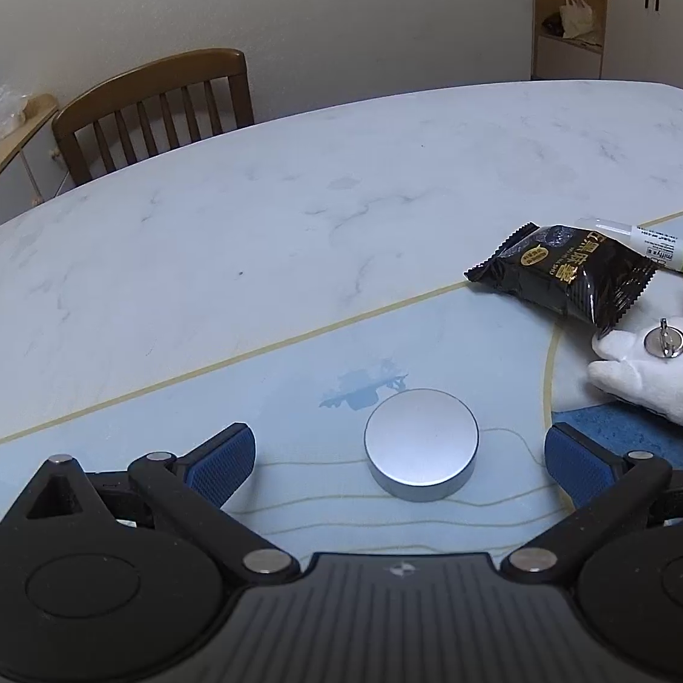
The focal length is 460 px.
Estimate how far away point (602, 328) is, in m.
0.171
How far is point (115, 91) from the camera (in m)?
0.725
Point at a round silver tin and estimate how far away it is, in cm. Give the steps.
Position in the image: (422, 444)
Endpoints: (364, 445), (478, 445)
Size in the image = 478 − 364 = 114 px
True size ≈ 3.9 cm
Distance from the camera = focal length × true size ÷ size in the image = 460 × 3.9 ÷ 114 = 15.7 cm
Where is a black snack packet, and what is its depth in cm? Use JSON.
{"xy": [562, 273], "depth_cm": 18.3}
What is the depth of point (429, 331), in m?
0.203
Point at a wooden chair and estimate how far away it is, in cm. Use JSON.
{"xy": [155, 83], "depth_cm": 75.8}
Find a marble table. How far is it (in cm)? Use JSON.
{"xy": [284, 181], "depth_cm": 31.4}
